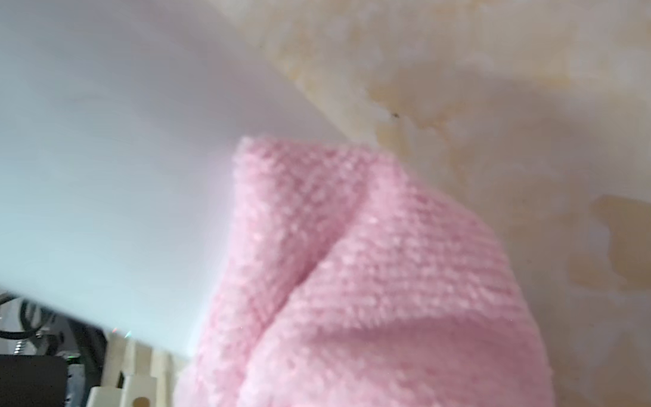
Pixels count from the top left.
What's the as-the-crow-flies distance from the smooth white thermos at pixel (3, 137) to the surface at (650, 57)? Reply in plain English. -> They're about 17.5 centimeters apart.
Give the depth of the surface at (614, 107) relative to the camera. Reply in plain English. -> Looks like 13.7 centimeters.
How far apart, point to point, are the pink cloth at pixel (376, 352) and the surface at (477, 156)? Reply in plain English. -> About 13.7 centimeters apart.
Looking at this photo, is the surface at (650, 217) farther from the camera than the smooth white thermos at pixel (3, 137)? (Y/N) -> Y.
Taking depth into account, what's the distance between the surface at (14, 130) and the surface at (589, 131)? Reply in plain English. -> The distance is about 15.9 centimeters.
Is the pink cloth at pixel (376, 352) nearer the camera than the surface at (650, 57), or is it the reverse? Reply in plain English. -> Going with the pink cloth at pixel (376, 352).
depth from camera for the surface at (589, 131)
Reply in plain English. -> Its depth is about 14.0 centimeters.
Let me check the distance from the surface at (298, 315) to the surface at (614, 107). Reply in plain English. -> ~14.4 centimeters
